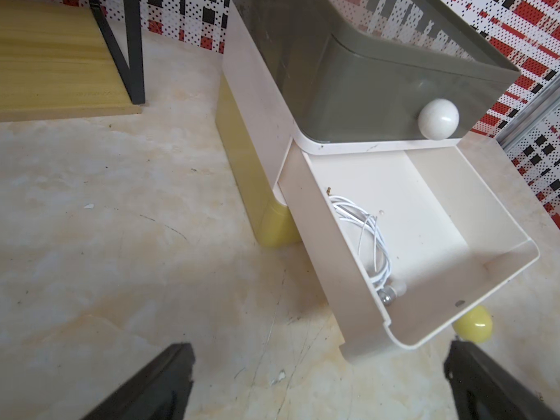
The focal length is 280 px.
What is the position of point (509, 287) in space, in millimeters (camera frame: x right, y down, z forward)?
(344, 109, 373)

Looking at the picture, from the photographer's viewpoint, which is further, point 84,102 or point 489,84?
point 84,102

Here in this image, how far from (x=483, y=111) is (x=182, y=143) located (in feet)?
1.071

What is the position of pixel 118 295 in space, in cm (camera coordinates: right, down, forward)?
(-12.7, 6.4, 24.6)

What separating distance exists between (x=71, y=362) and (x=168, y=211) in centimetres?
13.0

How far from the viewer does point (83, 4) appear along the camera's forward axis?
1.502 ft

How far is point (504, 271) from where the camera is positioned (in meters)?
0.239

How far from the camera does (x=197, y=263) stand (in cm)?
27.6

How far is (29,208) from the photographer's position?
0.267m

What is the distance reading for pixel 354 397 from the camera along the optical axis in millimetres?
245

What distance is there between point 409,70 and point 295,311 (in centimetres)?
21.8

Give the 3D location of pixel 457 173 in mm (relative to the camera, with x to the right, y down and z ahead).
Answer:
(194, -37, 278)

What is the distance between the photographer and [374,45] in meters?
0.139

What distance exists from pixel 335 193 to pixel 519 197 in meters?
0.533

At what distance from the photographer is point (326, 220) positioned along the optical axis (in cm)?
18.6

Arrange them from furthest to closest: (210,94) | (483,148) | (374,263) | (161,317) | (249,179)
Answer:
(483,148) → (210,94) → (249,179) → (161,317) → (374,263)

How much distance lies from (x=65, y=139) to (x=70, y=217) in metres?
0.090

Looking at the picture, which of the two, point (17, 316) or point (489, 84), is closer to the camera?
point (489, 84)

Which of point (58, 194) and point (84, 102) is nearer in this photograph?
point (58, 194)

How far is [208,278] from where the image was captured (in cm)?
27.1

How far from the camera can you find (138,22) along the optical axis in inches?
11.01

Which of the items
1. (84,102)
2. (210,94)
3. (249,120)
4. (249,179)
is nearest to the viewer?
(249,120)
